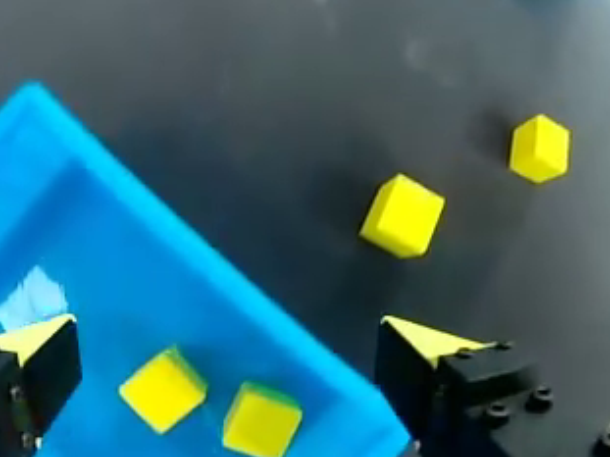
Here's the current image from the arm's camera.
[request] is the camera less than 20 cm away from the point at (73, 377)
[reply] Yes.
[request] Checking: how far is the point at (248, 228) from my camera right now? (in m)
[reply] 0.224 m.
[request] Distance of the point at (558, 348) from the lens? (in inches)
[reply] 9.9 in.
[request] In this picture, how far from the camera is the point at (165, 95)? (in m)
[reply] 0.224 m.
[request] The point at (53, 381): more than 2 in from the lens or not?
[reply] Yes.
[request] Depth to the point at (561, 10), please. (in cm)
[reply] 29.1 cm.
